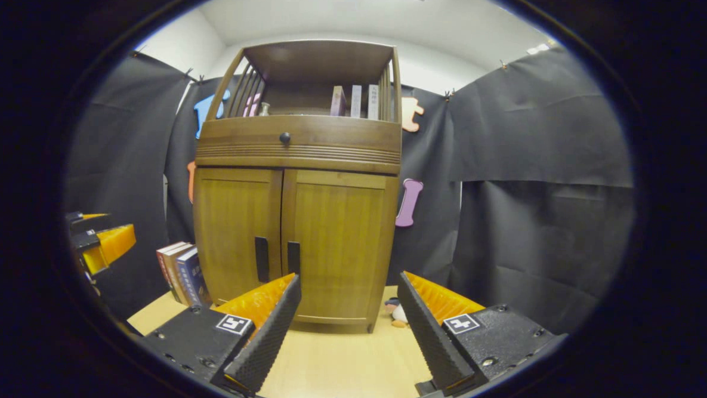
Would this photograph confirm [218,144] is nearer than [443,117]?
Yes

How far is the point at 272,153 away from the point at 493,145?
961 mm

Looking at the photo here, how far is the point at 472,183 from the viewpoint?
0.930 metres

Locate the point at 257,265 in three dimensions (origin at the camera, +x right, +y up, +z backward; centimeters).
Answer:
(-23.7, -18.6, -40.1)

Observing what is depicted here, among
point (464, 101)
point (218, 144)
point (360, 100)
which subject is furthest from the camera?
point (464, 101)

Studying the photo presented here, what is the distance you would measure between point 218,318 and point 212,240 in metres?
0.490

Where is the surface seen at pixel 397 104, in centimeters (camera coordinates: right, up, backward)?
(12.7, 30.3, -46.8)

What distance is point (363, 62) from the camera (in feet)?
2.015

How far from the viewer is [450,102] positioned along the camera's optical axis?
1.064 m

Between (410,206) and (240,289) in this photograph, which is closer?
(240,289)

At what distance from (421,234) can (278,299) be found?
110.8 cm

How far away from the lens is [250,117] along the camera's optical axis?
41.9 cm

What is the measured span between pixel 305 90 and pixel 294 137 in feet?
1.911

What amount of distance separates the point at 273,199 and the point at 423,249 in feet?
3.234

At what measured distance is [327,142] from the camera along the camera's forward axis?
0.443 metres

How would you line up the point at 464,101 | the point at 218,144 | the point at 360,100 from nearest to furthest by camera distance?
1. the point at 218,144
2. the point at 360,100
3. the point at 464,101

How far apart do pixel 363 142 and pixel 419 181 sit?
0.723 metres

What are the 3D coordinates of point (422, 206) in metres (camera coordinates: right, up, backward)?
(0.412, -0.048, -1.088)

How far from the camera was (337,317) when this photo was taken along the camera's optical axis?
48.1 cm

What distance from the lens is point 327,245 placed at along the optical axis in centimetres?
45.5

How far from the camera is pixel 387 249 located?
1.532 feet

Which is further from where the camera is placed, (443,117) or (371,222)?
(443,117)

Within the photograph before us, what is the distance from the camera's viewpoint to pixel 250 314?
0.076 meters
